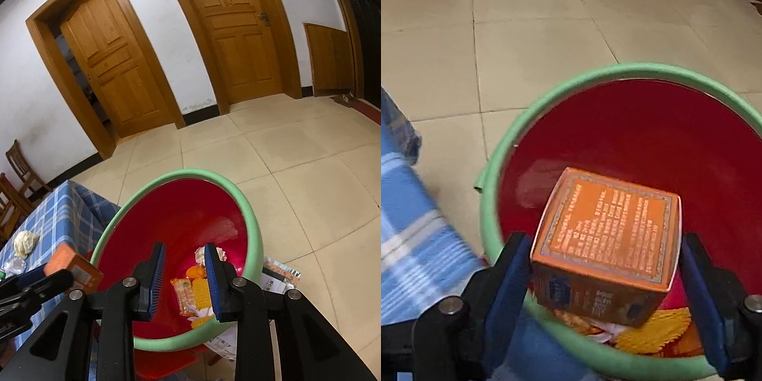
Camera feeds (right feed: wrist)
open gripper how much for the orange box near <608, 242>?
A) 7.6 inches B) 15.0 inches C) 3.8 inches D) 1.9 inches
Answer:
D) 1.9 inches
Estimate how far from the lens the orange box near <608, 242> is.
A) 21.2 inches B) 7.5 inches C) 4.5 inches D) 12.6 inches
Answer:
C) 4.5 inches
